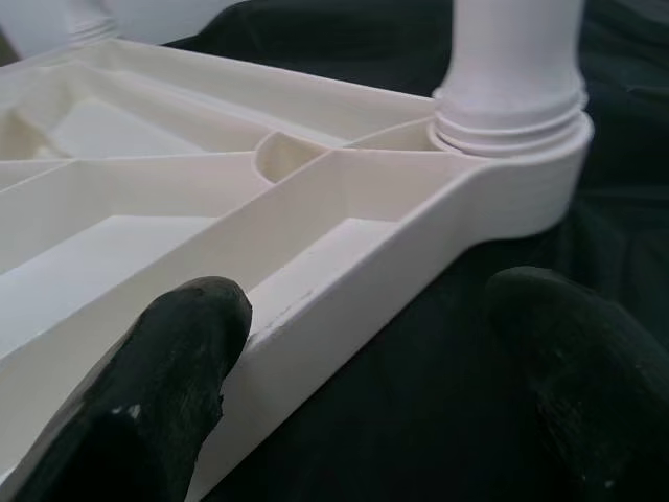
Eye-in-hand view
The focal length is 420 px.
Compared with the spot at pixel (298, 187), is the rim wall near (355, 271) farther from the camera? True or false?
False
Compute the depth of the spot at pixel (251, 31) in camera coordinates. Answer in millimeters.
389 millimeters from the camera.
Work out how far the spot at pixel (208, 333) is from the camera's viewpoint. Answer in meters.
Roughly 0.075 meters.
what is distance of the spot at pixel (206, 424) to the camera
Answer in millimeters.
Approximately 75 millimeters.
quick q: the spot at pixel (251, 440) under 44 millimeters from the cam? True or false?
False
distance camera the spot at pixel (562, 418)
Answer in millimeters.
Estimated at 72 millimeters.
